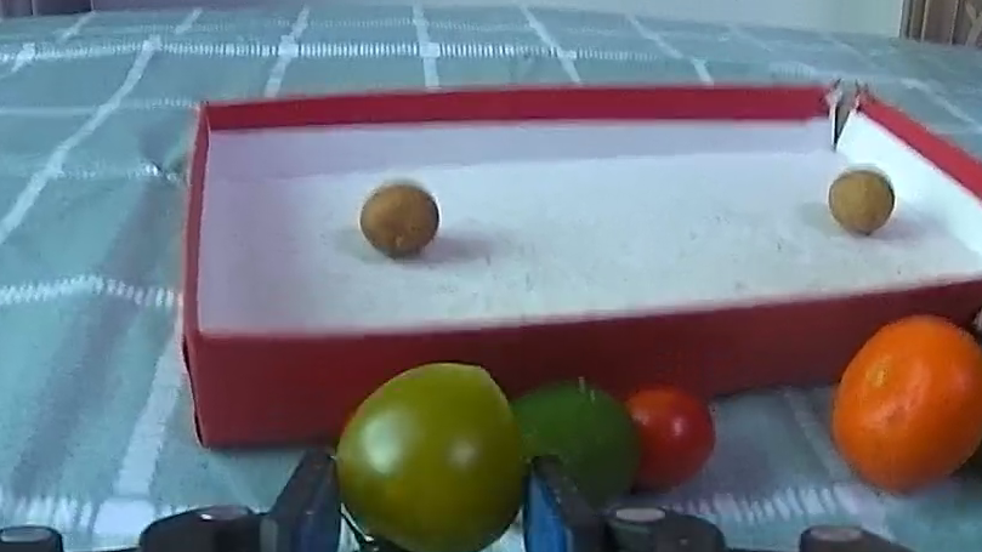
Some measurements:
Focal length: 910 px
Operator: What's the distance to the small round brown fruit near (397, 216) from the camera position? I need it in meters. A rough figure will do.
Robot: 0.30 meters
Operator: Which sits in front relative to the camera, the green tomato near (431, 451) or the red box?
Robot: the green tomato
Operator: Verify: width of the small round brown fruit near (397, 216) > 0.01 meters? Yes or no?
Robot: yes
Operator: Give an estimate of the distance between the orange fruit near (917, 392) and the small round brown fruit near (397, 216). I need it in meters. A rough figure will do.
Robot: 0.17 meters
